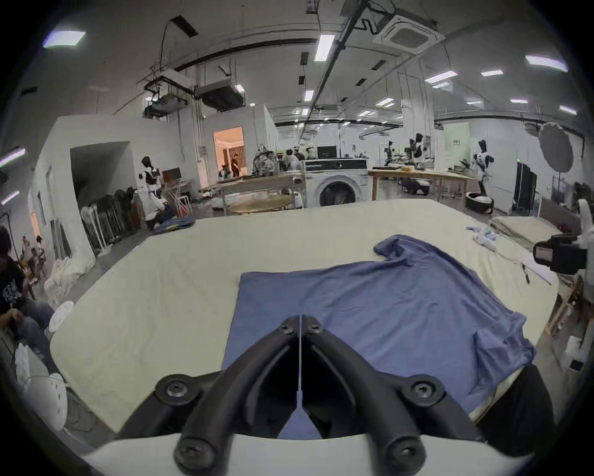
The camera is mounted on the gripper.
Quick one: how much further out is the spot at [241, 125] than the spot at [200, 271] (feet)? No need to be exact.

around 15 feet

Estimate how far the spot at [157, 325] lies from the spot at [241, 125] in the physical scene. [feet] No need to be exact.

around 22 feet

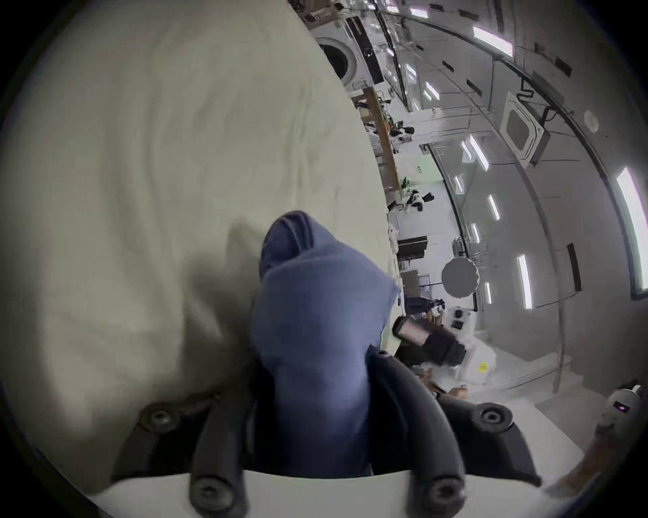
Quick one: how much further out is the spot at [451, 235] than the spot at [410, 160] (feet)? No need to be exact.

around 9 feet

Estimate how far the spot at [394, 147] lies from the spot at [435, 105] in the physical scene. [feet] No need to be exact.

around 13 feet

